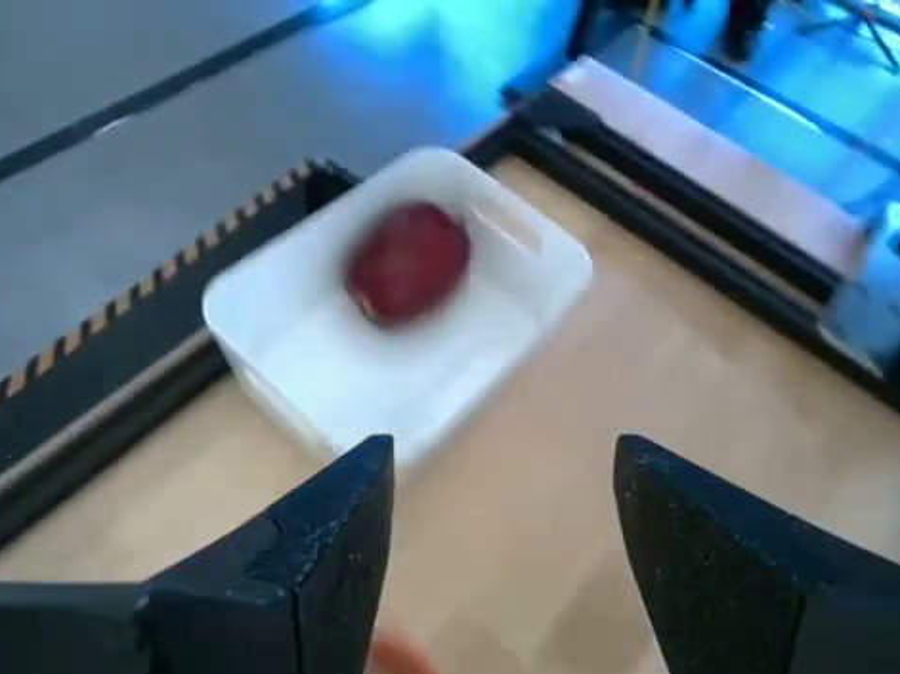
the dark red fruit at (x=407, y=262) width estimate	8 cm
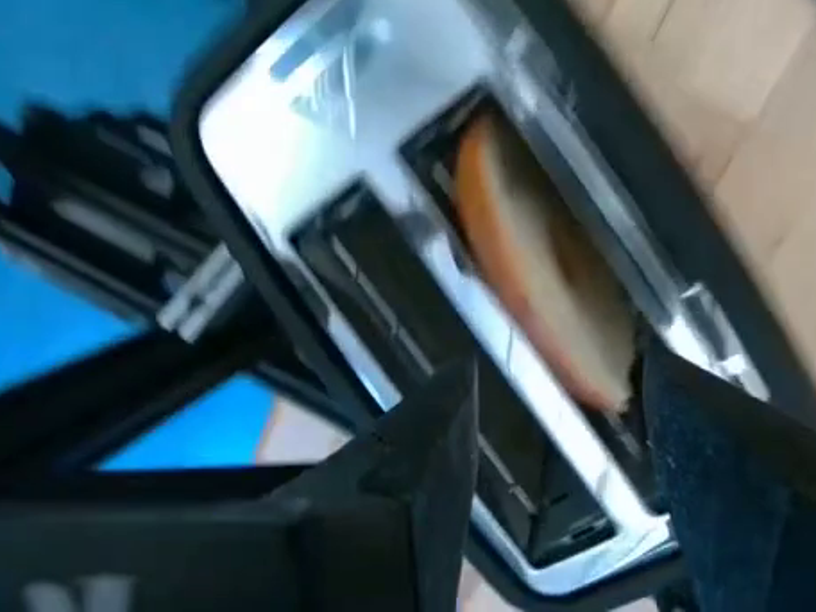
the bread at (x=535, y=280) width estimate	3 cm
